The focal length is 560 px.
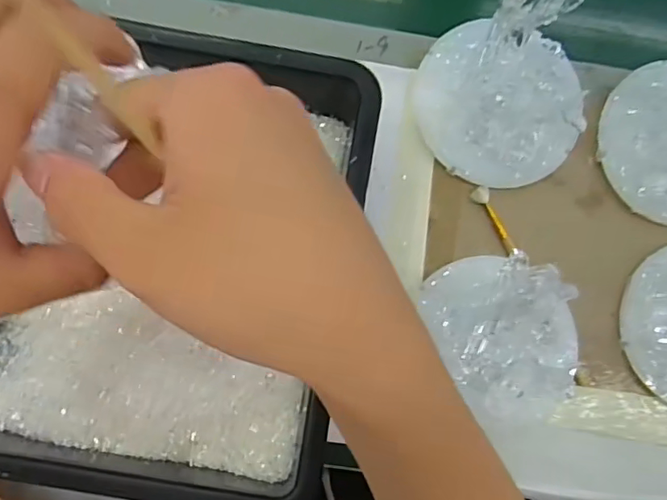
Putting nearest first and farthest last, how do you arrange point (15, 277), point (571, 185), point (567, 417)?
point (15, 277) < point (567, 417) < point (571, 185)

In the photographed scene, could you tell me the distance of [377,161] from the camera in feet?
1.463

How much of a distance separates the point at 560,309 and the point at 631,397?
0.089 meters

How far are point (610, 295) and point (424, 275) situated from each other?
0.146 metres

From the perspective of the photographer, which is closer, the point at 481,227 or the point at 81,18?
the point at 81,18

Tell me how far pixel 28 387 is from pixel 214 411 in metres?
0.128

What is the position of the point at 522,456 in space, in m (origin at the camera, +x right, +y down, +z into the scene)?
(0.141, 0.154, 0.398)

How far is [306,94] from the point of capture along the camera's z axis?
392mm

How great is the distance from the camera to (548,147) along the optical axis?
0.436 meters

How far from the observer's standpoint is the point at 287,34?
0.470m

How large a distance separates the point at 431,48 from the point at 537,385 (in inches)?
10.49

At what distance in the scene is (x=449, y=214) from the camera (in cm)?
43.8

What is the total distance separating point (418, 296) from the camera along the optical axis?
1.346 feet

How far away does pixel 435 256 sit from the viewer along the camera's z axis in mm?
427

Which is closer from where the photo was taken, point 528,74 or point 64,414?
point 64,414

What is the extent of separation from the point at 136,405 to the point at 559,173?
0.353m

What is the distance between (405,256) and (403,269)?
1.0 cm

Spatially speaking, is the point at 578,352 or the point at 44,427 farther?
the point at 578,352

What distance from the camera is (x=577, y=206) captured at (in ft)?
1.452

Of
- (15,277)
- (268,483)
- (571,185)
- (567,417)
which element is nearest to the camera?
(15,277)

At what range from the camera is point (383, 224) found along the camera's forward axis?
1.412ft

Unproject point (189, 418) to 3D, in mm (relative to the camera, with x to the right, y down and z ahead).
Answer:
(-92, 108, 343)

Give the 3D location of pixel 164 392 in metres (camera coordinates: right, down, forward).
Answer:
(-0.107, 0.091, 0.345)
